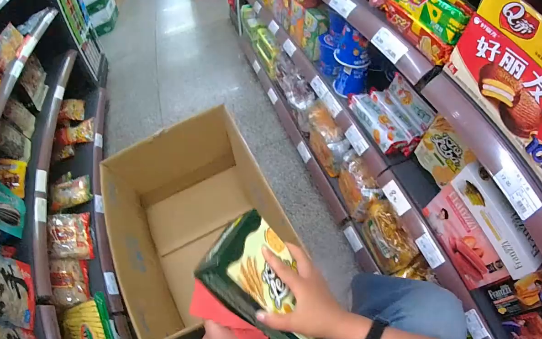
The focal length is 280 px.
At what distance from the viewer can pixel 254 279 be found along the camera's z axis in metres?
0.354

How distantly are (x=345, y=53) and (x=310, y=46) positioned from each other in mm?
207

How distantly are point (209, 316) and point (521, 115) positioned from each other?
1.676ft

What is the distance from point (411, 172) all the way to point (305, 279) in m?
0.389

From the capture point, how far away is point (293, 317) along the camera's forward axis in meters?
0.334

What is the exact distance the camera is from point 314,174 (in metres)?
1.067

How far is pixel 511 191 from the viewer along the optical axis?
0.273 m

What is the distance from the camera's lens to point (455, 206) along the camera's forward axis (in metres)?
0.441

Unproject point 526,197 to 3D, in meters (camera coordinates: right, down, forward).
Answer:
(0.333, 0.034, 0.255)

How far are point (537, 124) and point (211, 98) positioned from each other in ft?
4.305

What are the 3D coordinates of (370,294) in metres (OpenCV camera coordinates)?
(0.248, 0.326, 0.643)

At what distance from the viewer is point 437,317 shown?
325 mm

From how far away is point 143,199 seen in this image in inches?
37.67

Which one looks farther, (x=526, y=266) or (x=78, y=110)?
(x=78, y=110)

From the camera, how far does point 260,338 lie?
1.174 feet

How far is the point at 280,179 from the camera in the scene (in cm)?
108.7

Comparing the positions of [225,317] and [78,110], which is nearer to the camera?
[225,317]

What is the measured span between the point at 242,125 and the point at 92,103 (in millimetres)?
800

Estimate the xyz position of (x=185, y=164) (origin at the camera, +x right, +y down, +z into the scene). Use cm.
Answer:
(-30.2, -1.9, 95.0)

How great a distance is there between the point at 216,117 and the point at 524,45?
31.21 inches
